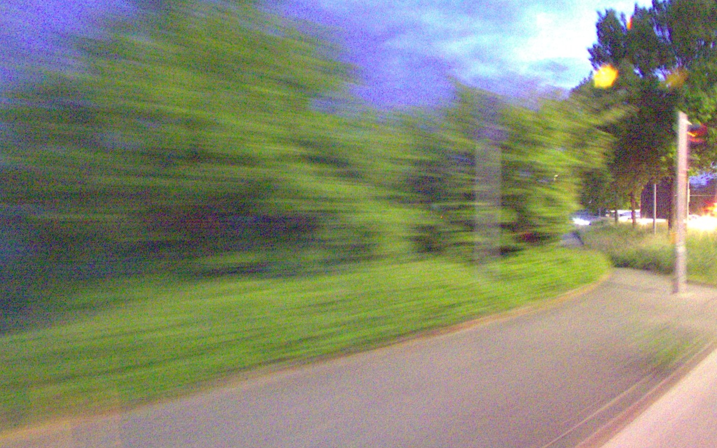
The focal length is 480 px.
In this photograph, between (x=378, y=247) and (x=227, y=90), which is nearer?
(x=227, y=90)

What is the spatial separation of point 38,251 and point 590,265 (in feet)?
30.4

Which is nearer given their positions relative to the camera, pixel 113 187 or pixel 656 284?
pixel 113 187

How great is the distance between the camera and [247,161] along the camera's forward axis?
15.6 feet

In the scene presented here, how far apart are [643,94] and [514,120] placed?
44.6 feet

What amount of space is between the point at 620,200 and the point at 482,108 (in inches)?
1909

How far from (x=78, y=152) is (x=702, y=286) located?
429 inches

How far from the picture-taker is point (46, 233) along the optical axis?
6.37 meters

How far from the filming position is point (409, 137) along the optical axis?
23.2 feet

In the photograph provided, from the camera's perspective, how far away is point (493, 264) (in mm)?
7953

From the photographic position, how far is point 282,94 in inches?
186

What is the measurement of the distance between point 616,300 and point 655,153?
1376 cm

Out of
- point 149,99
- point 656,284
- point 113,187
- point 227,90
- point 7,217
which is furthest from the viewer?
point 656,284

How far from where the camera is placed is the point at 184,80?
164 inches

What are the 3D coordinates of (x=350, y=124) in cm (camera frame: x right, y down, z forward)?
(-9, -112, 559)

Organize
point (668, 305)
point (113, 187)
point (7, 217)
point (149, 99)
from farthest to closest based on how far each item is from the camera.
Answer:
1. point (668, 305)
2. point (7, 217)
3. point (113, 187)
4. point (149, 99)

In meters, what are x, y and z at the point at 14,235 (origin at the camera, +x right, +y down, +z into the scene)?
(-4.61, 0.14, 6.53)

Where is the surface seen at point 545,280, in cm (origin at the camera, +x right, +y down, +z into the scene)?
(303, 88, 769)

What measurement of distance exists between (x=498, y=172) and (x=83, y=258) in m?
6.19

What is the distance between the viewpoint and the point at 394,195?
7.53 m

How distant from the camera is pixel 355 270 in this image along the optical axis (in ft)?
18.8

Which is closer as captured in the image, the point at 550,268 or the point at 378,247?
the point at 378,247

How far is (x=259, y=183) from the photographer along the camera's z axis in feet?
16.1
